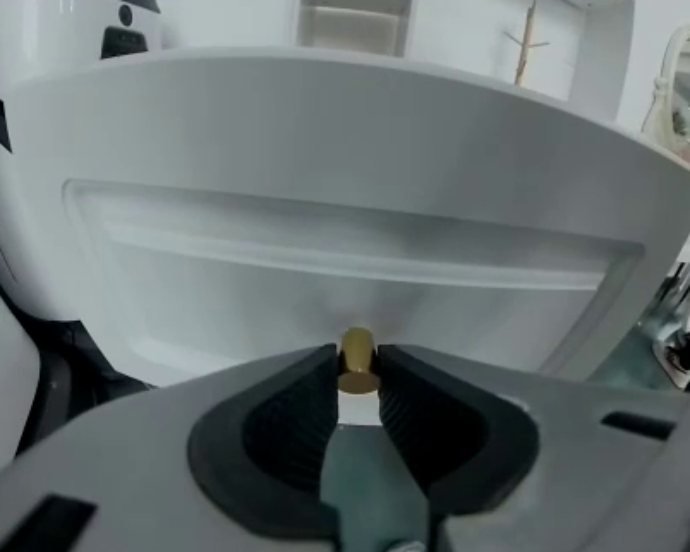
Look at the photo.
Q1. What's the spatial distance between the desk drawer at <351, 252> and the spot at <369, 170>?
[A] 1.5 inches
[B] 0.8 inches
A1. [A]

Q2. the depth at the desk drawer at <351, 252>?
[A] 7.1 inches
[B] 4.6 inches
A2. [B]

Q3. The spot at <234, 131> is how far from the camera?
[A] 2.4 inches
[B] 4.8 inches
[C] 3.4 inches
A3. [C]

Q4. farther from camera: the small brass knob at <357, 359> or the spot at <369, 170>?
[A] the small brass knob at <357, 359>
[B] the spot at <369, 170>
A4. [A]

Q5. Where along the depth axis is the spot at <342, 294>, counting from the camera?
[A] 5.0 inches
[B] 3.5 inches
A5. [A]

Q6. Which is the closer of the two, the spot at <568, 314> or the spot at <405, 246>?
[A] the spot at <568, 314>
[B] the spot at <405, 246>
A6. [B]

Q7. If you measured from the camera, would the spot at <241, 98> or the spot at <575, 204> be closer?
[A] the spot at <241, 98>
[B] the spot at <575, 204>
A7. [A]

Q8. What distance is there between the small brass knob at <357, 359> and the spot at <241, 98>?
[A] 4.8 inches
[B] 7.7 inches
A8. [A]

